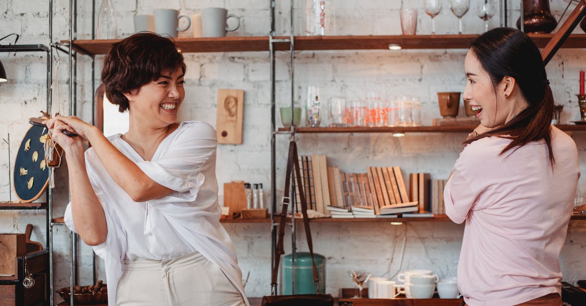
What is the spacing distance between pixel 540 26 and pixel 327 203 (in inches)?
59.1

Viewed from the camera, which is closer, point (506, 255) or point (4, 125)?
point (506, 255)

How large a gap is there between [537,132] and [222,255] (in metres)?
0.89

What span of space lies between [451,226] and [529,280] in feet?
6.21

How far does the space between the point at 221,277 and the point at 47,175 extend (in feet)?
6.27

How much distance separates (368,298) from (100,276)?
63.5 inches

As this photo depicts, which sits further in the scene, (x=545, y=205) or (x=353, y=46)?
(x=353, y=46)

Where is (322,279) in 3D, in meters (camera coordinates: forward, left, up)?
(2.85, -0.16, -0.68)

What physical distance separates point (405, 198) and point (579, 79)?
1.21 m

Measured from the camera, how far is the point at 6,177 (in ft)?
10.6

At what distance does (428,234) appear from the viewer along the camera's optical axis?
3.19 meters

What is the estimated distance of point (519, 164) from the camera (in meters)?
1.30

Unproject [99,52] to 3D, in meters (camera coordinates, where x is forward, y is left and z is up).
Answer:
(3.16, 1.15, 0.60)

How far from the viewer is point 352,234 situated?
10.5ft

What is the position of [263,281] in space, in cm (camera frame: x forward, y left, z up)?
(320, 17, -77)

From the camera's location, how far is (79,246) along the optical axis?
3.23 m

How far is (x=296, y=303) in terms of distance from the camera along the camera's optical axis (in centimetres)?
253

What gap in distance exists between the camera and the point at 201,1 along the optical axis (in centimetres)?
322

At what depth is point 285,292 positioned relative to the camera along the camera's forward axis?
291 cm

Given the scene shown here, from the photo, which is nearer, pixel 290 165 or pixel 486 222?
pixel 486 222

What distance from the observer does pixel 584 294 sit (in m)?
2.66
